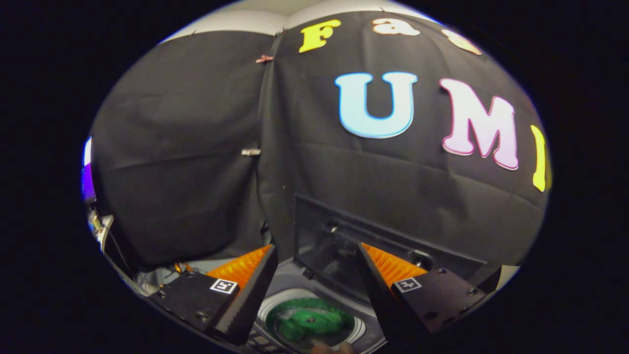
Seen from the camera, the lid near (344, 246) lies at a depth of 25.9 cm.
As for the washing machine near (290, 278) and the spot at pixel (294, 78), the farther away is the spot at pixel (294, 78).
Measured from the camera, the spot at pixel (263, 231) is 117.6 cm away.
